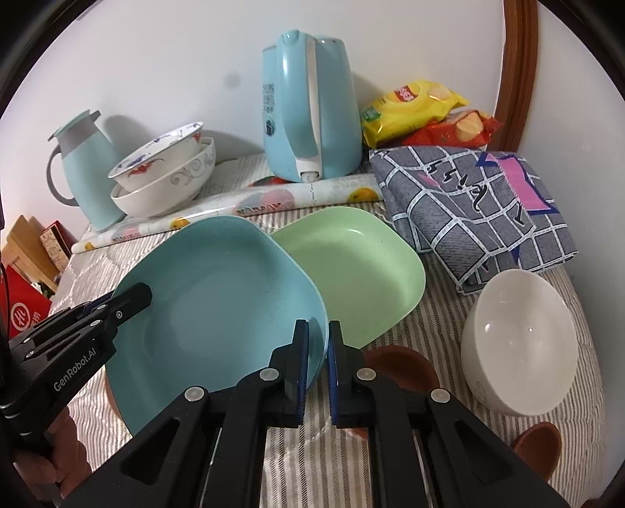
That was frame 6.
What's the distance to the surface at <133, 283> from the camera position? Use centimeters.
14.1 cm.
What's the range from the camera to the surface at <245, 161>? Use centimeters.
39.8 cm.
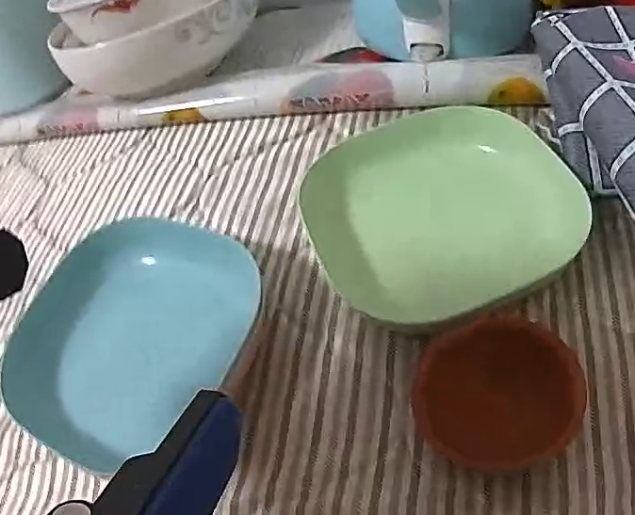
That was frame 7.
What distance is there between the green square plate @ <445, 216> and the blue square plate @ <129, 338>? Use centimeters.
19.1 cm.
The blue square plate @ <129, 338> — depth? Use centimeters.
31.0 cm.
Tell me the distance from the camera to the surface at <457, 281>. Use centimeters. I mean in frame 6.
17.4 cm.
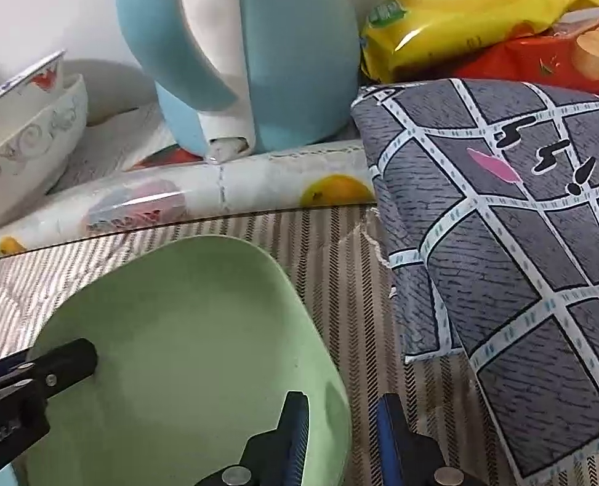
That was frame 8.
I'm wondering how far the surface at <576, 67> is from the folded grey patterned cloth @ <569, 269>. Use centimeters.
13.6 cm.
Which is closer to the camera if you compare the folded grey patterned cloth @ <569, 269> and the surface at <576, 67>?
The folded grey patterned cloth @ <569, 269>.
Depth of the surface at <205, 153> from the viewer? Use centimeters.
22.9 cm.
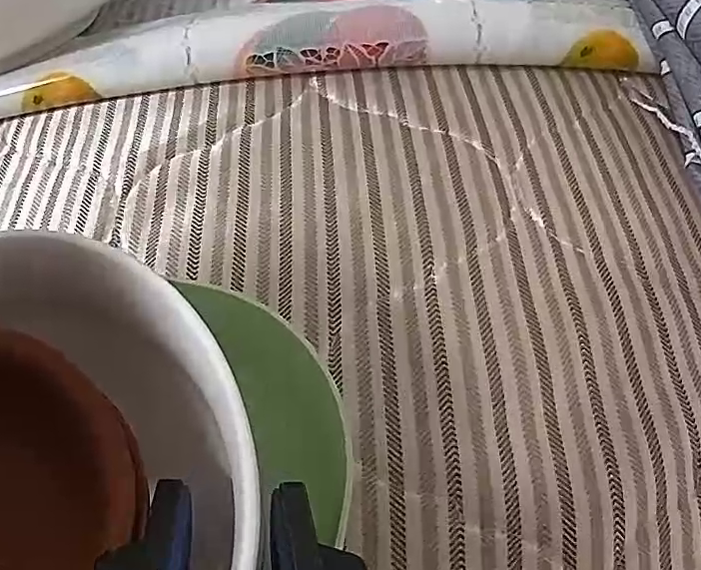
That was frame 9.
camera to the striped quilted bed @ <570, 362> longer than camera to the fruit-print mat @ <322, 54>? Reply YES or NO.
NO.
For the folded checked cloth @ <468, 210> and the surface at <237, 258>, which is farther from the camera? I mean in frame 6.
The folded checked cloth @ <468, 210>.
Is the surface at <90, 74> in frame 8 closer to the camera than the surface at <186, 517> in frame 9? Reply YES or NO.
NO.
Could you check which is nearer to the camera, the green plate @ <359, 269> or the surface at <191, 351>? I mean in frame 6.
The surface at <191, 351>.
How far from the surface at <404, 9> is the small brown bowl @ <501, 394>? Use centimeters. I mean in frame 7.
25.3 cm.
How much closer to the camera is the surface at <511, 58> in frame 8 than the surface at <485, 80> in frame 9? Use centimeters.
5.9 cm.
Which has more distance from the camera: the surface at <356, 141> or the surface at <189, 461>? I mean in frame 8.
The surface at <356, 141>.
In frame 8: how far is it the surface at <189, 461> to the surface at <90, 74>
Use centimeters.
38.5 cm.
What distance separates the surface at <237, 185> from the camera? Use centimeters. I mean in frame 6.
34.8 cm.
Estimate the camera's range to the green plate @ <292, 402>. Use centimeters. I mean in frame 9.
13.5 cm.
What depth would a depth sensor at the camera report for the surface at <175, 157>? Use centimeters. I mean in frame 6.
26.3 cm.
